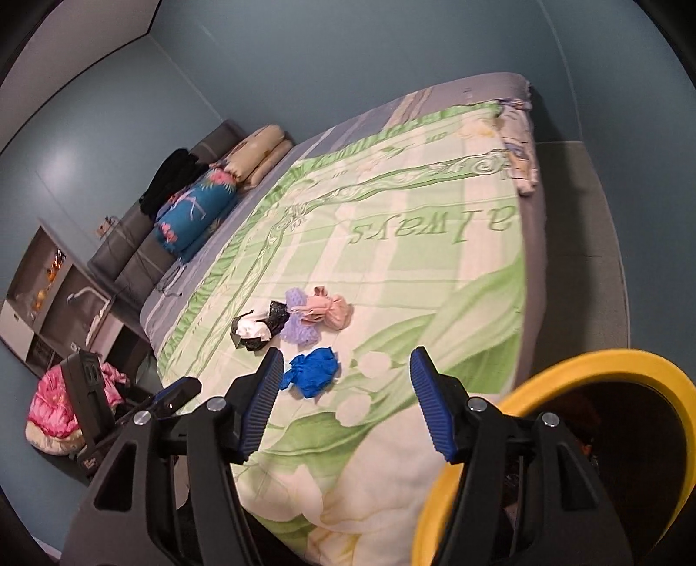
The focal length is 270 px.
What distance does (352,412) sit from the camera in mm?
310

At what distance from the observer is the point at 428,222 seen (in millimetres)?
456

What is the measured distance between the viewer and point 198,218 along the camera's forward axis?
4.738ft

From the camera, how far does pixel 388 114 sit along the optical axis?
1166 millimetres

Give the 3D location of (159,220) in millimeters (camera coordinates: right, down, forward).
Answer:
(-1201, -398, 1361)

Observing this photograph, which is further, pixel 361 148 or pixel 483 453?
pixel 361 148

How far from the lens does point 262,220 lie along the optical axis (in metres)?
1.04

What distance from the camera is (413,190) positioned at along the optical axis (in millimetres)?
542

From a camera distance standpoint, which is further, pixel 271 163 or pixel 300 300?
pixel 271 163

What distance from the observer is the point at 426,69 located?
110.0 centimetres

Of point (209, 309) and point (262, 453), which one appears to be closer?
point (262, 453)

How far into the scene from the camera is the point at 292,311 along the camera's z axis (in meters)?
0.47

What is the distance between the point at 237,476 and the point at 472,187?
0.65 meters

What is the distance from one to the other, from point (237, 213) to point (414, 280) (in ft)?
4.70

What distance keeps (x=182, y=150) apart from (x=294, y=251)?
1482mm

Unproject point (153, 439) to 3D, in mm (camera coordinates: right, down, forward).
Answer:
(-59, 48, 54)

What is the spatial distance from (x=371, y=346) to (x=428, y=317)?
88 mm

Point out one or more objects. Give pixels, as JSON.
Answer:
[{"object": "yellow-rimmed black bin", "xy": [618, 436]}]
